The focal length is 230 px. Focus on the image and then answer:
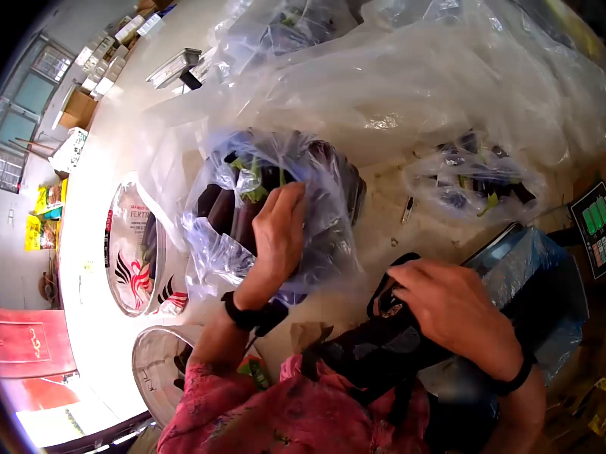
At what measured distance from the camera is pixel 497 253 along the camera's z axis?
1.617 feet

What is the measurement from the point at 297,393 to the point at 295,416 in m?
0.060

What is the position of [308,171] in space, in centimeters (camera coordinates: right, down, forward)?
(0.8, -9.3, 38.6)

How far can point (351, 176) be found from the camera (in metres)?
0.514

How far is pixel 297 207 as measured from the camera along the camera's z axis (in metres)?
0.311

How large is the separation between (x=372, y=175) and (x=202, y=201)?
0.519 metres

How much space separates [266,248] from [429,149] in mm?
645

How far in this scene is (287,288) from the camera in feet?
1.408

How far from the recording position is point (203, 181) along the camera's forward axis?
0.527 m

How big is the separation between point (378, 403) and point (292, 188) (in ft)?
1.228

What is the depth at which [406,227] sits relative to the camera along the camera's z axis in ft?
2.245

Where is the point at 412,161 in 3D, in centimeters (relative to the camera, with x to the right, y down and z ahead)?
(36.0, -22.3, 69.4)

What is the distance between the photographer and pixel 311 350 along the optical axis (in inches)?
15.60

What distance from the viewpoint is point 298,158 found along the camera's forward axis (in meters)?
0.395

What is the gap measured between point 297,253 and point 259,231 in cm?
6.0

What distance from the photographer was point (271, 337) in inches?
29.60

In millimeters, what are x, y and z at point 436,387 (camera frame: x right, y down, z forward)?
(420, 521, 525)
